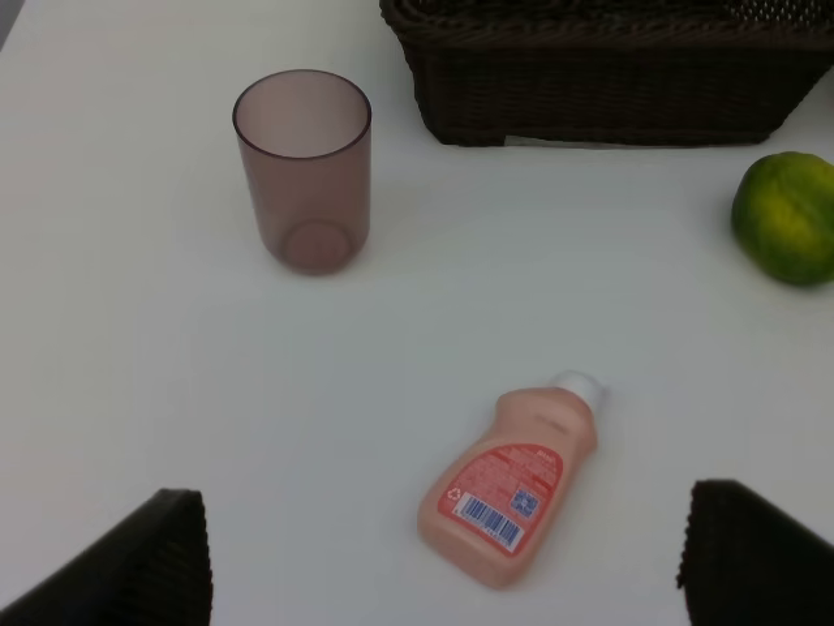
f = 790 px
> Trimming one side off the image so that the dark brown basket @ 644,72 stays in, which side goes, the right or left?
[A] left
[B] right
A
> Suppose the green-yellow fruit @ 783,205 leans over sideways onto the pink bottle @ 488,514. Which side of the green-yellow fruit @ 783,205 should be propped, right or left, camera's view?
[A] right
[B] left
B
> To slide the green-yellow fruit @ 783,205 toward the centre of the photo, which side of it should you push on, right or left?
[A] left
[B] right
B
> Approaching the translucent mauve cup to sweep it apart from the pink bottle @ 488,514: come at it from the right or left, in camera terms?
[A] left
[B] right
B
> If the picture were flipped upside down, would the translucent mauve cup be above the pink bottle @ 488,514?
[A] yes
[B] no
B
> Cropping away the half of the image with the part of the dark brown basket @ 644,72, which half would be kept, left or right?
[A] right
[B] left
B
